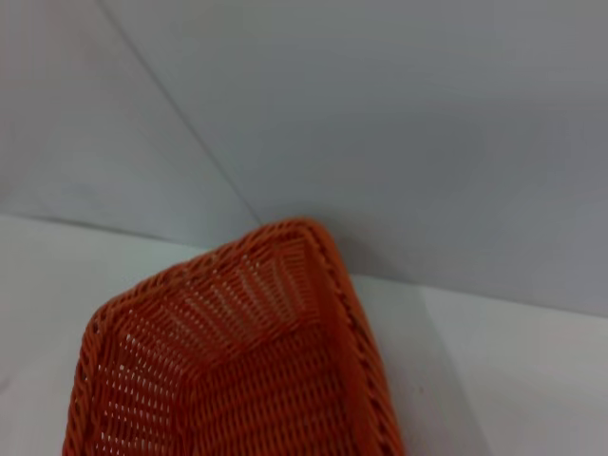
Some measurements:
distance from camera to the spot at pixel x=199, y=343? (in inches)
19.0 in
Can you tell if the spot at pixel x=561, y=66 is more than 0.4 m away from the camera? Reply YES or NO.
NO
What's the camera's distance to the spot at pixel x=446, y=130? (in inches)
12.3 in
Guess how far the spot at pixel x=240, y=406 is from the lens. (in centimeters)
45.5 cm
